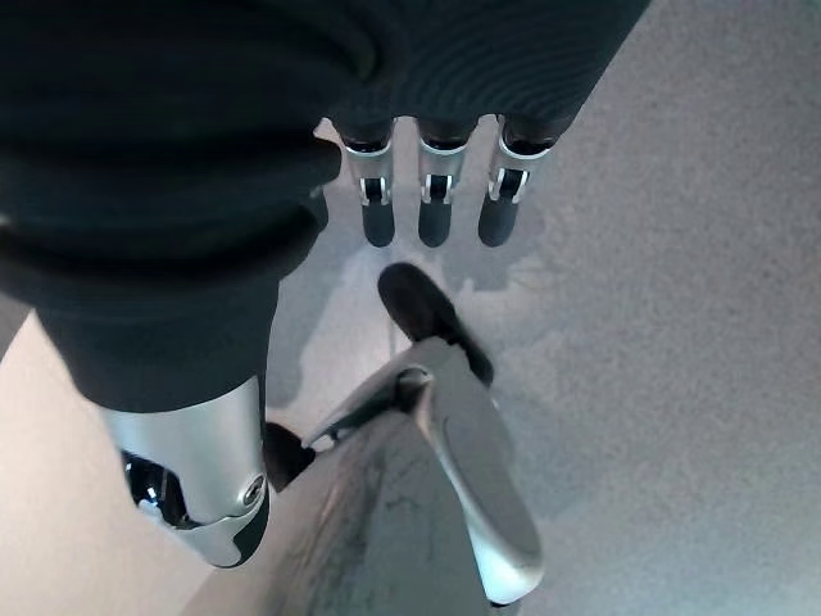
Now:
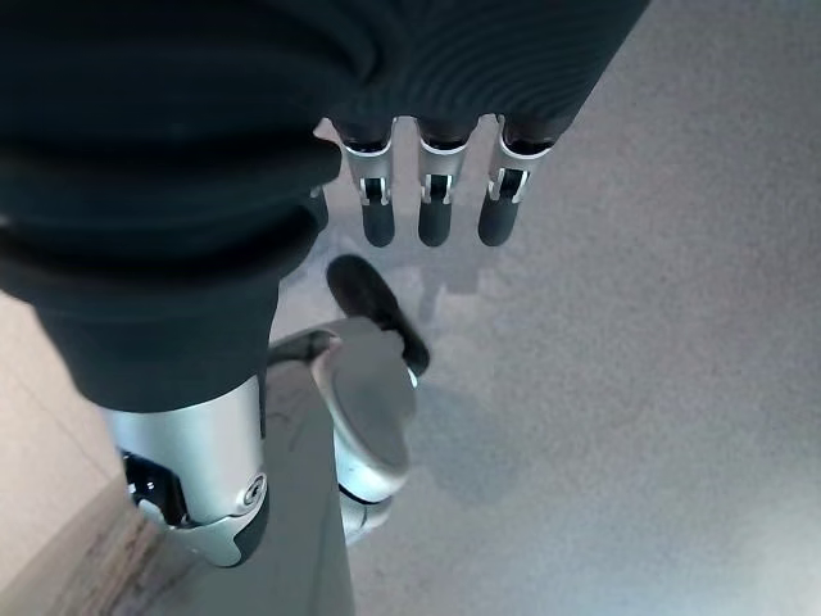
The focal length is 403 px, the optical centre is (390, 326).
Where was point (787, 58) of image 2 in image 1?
out of view
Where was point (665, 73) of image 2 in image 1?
[755, 42]
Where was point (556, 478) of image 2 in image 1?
[643, 503]
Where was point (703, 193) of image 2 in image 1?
[809, 174]
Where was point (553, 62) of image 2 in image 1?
on the gripper
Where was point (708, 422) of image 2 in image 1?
out of view
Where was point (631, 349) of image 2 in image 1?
[730, 357]
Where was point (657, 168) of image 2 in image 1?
[753, 148]
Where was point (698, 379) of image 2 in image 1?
[811, 388]
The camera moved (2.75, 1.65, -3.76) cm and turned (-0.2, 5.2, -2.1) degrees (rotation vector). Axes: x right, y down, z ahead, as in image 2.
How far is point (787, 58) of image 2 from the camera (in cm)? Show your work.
Match in image 1: out of view, so can't triangulate
Estimated depth ≈ 47.8 cm
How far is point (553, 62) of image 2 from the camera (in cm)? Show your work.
Match in image 1: it moves with the camera, so can't triangulate
Estimated depth ≈ 7.6 cm
